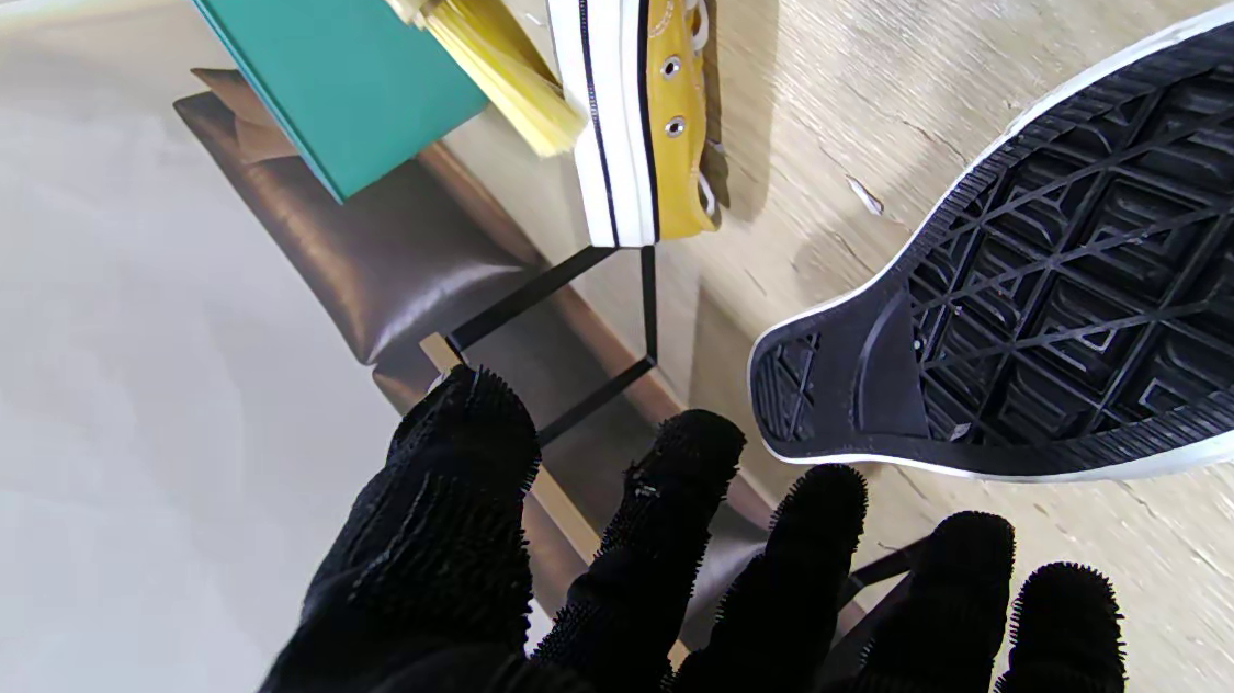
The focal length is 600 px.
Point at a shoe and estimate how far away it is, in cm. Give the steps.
Position in the image: (1125, 320)
Endpoints: (1053, 94), (1149, 474)
Apparent size = sqrt((1149 - 1053)^2 + (474 - 94)^2) = 392 px
Actual size: about 8.0 cm
Distance from the camera = focal length * actual size / apparent size = 600 * 8.0 / 392 = 12.2 cm
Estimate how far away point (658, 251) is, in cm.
41.0
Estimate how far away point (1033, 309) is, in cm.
13.1
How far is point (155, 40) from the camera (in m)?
0.61
